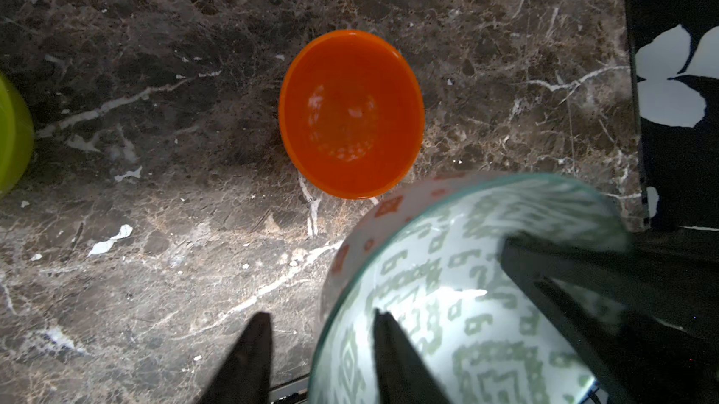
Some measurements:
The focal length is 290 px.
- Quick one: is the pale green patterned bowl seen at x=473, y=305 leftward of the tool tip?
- no
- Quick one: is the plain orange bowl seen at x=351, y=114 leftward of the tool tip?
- no
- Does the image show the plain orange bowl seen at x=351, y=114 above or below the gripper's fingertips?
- In the image, the plain orange bowl seen at x=351, y=114 is above the gripper's fingertips.
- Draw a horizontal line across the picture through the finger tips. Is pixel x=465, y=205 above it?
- Yes.
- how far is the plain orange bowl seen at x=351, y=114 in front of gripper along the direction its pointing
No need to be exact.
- Approx. 17 centimeters.
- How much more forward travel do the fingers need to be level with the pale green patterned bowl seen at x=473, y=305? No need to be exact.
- 3 centimeters ahead.
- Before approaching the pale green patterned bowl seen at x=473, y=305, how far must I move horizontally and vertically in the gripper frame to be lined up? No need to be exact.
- Move the gripper 7 centimeters to the right and 3 centimeters down.
